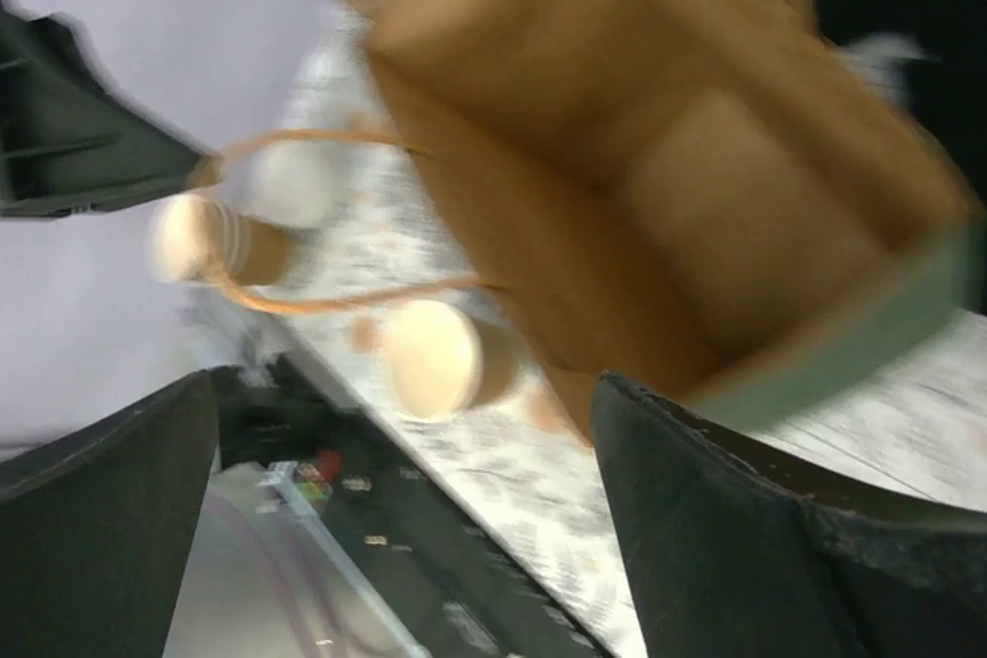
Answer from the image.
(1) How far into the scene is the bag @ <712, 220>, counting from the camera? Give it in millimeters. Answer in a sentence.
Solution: Along the camera's viewing axis, the bag @ <712, 220> is 421 millimeters out.
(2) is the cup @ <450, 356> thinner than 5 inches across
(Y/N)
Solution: Y
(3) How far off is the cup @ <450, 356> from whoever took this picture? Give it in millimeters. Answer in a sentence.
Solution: The cup @ <450, 356> has a depth from the camera of 474 millimeters.
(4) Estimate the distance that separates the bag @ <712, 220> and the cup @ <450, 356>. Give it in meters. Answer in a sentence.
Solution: distance from the bag @ <712, 220> to the cup @ <450, 356> is roughly 0.198 meters
